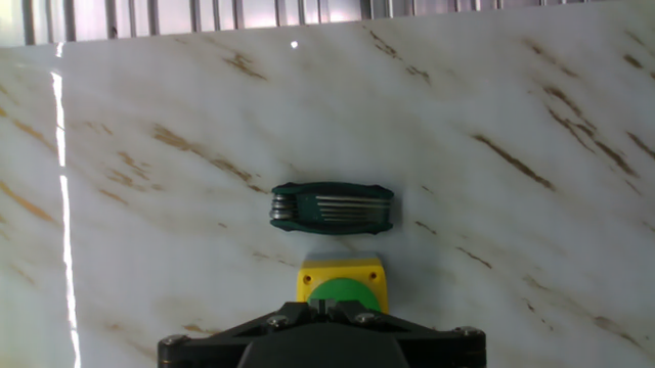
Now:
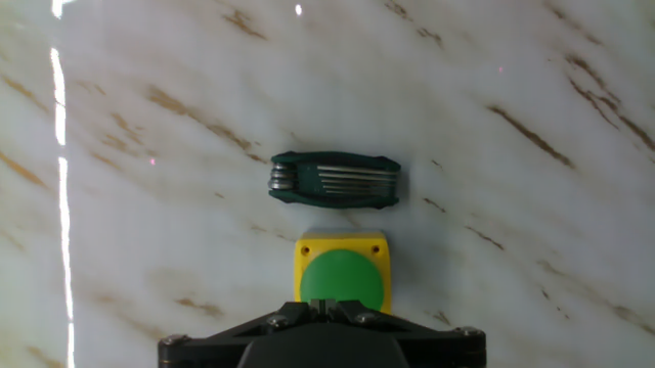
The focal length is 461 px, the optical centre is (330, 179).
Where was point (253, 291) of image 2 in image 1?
[257, 315]
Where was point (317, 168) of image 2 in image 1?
[316, 198]
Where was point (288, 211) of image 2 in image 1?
[288, 238]
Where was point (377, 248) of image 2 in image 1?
[374, 275]
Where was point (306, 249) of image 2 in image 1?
[308, 278]
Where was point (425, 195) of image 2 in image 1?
[416, 218]
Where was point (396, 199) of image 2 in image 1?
[390, 225]
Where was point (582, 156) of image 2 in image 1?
[562, 180]
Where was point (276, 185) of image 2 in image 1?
[277, 215]
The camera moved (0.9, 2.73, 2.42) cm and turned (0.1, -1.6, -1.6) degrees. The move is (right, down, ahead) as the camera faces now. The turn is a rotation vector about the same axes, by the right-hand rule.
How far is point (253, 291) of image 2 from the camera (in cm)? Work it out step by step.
Same point in image 1: (257, 315)
Lens distortion: small
Without the rotation = (257, 315) rotated by (-0.1, 1.6, 1.6) degrees = (266, 313)
Disparity in y = 313 − 291 = 22 px
Pixels from centre = 313 − 179 = 134 px
Depth = (focal length × move down − pixels from centre × move ahead) ÷ disparity = (461 × 2.73 − 134 × 2.42) ÷ 22 = (1258.53 − 324.28) ÷ 22 = 934.25 ÷ 22 = 42.5 cm
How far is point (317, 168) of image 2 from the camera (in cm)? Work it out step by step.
Same point in image 1: (316, 198)
Lens distortion: small
Without the rotation = (316, 198) rotated by (-0.1, 1.6, 1.6) degrees = (328, 199)
Disparity in y = 199 − 168 = 31 px
Pixels from centre = 199 − 179 = 20 px
Depth = (focal length × move down − pixels from centre × move ahead) ÷ disparity = (461 × 2.73 − 20 × 2.42) ÷ 31 = (1258.53 − 48.4) ÷ 31 = 1210.13 ÷ 31 = 39.0 cm
